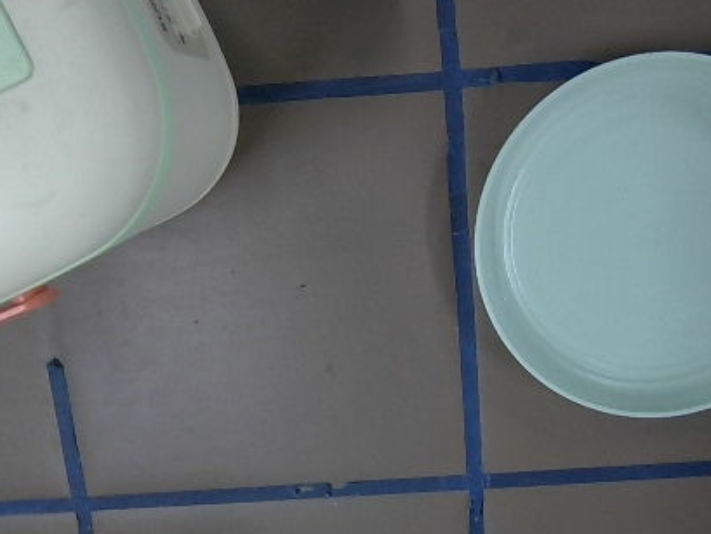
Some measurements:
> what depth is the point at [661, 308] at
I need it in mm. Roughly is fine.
436
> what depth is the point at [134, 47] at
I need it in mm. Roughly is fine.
296
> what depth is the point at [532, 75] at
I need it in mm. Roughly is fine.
429
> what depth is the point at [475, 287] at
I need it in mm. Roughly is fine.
457
